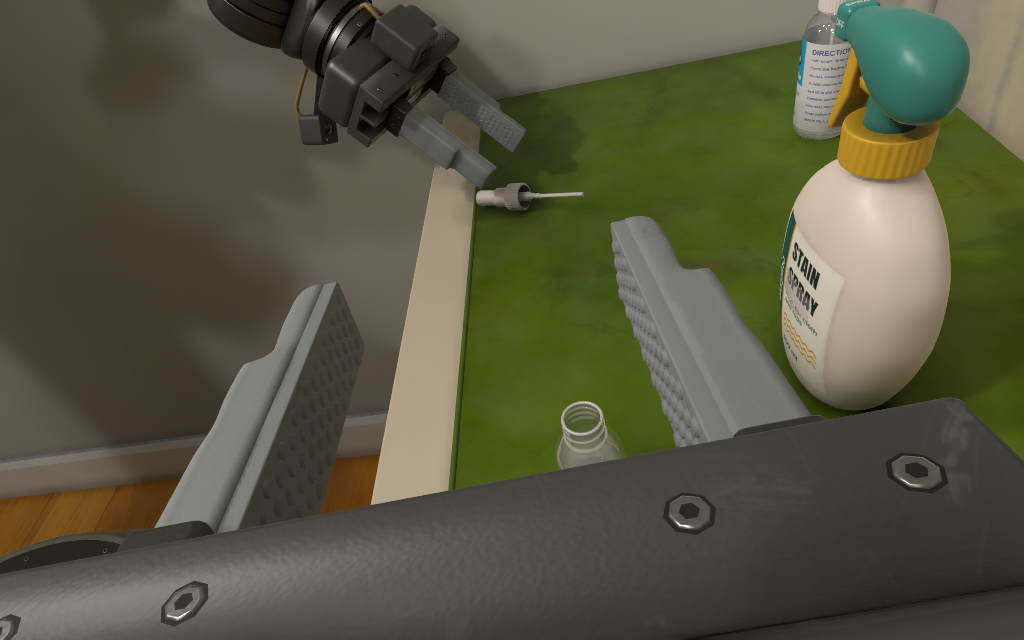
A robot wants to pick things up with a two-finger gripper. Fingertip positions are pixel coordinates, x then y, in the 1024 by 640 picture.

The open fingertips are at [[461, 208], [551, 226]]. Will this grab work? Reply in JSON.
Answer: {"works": false, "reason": "misses"}

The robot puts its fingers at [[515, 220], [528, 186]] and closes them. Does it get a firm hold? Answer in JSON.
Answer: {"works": true}

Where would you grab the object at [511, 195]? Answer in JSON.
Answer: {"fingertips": [[473, 197], [560, 217]]}

